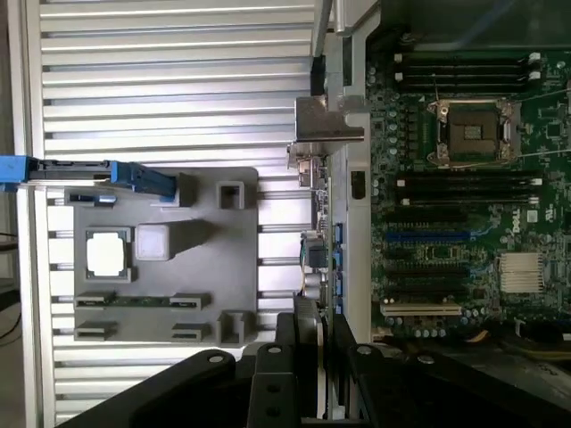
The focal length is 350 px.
If I'm looking through this camera, how far away is the motherboard at (464, 224)?
Answer:
Approx. 39 cm
Of the two, the point at (187, 35) and the point at (492, 20), which is closest to the camera?
Answer:
The point at (492, 20)
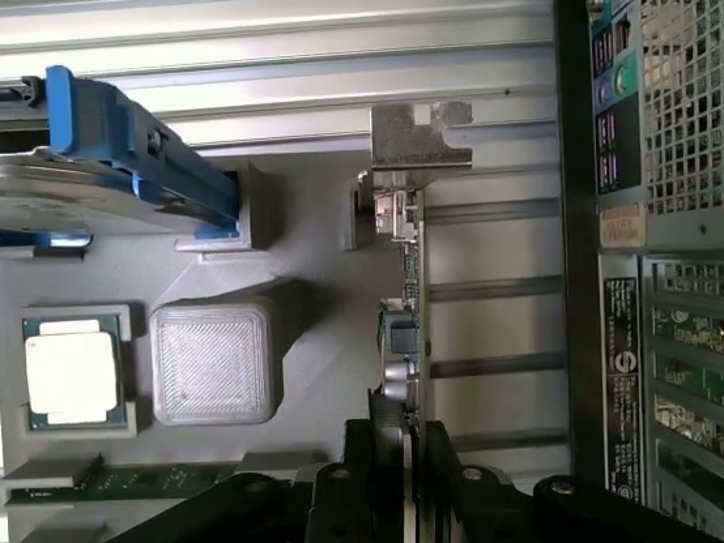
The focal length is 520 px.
If I'm looking through this camera, how far away is the blue-railed hard drive at (82, 157)?
Answer:
Approx. 10 cm
Of the two, the CPU chip at (69, 368) and the grey square block at (211, 362), which is closest to the camera?
Answer:
The grey square block
